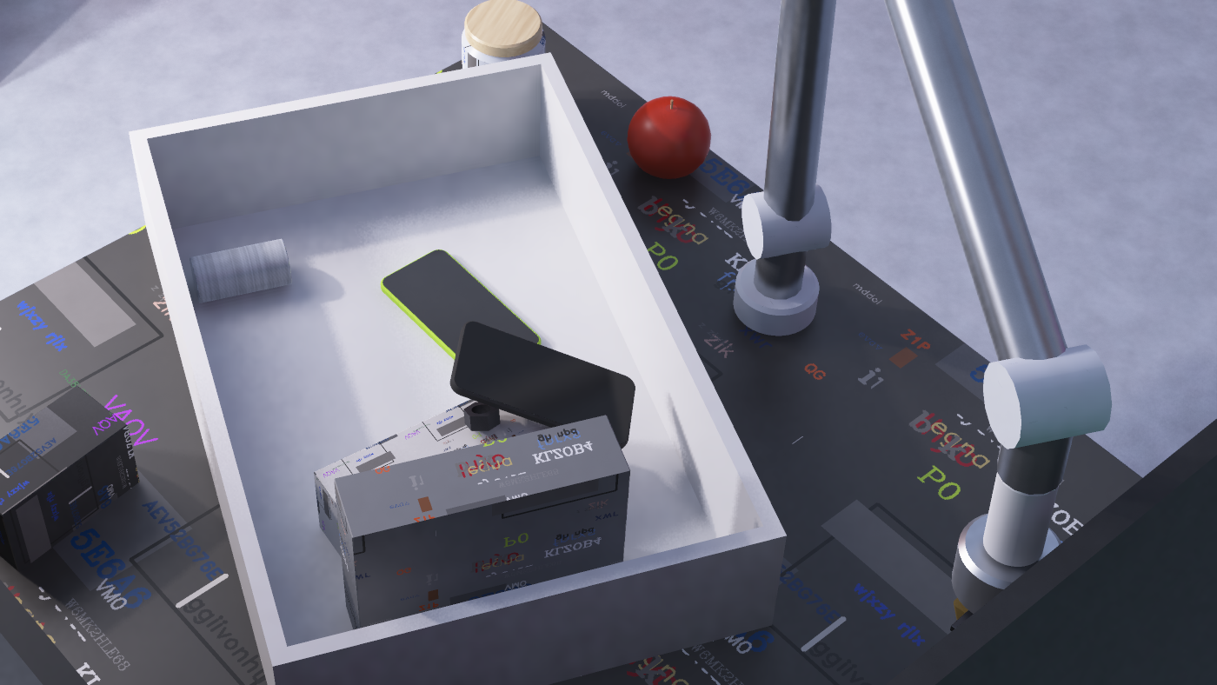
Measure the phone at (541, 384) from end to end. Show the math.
True size ≈ 15.7 cm
Edge pixels: (456, 354), (631, 416)
Size in pixels = sqrt((631 - 456)^2 + (416 - 354)^2) = 186 px
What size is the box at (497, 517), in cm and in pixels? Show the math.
True size ≈ 22.2 cm
Edge pixels: (342, 554), (628, 487)
Size in pixels = sqrt((628 - 342)^2 + (554 - 487)^2) = 294 px
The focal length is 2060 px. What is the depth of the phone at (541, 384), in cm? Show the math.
Distance from the camera = focal length * true size / size in pixels = 2060 * 15.7 / 186 = 173.9 cm
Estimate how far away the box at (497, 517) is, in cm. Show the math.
Distance from the camera = focal length * true size / size in pixels = 2060 * 22.2 / 294 = 155.6 cm
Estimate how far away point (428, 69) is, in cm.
310.1
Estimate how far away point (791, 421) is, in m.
1.816
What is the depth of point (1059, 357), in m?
1.332
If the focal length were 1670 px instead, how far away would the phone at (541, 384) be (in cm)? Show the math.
Distance from the camera = focal length * true size / size in pixels = 1670 * 15.7 / 186 = 141.0 cm
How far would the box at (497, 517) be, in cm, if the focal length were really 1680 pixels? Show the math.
Distance from the camera = focal length * true size / size in pixels = 1680 * 22.2 / 294 = 126.9 cm
